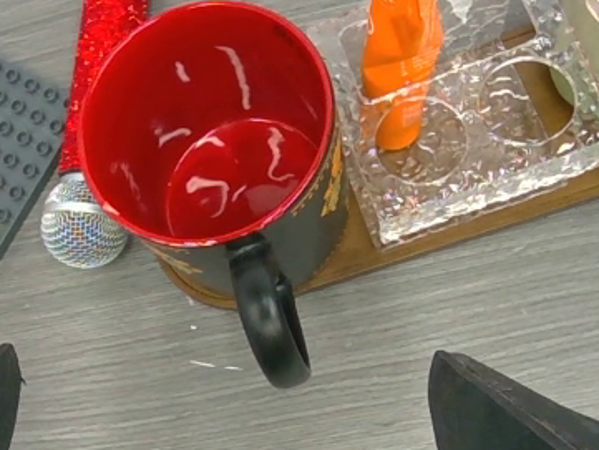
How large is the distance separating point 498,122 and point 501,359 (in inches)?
5.29

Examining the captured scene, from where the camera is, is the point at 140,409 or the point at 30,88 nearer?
the point at 140,409

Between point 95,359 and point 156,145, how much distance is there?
134 mm

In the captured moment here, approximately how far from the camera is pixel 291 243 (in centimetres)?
29.8

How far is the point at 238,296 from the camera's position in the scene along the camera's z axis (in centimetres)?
27.2

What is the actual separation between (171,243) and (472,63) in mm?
146

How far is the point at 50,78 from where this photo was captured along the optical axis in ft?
1.51

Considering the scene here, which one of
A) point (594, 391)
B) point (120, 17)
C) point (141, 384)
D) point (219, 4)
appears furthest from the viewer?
point (120, 17)

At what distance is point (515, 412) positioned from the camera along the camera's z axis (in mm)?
106

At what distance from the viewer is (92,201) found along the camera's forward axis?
1.241ft

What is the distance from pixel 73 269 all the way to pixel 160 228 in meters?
0.10

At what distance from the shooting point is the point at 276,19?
0.947 ft

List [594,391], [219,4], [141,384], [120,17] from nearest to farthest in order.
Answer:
1. [219,4]
2. [594,391]
3. [141,384]
4. [120,17]

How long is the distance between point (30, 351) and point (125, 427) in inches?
2.96

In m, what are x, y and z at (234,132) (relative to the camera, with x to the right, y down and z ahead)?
(-0.035, -0.049, 0.387)

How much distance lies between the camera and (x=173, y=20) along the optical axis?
0.30 m

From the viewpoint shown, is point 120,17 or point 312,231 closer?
point 312,231

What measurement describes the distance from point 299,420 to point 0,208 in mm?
219

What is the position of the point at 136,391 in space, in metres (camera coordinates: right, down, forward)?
(-0.092, 0.094, 0.393)

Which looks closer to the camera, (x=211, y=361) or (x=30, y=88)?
(x=211, y=361)

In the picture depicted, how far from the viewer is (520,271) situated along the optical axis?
388 millimetres

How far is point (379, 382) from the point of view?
0.38 m

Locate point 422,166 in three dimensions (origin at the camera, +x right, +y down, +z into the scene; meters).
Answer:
(0.050, -0.024, 0.308)
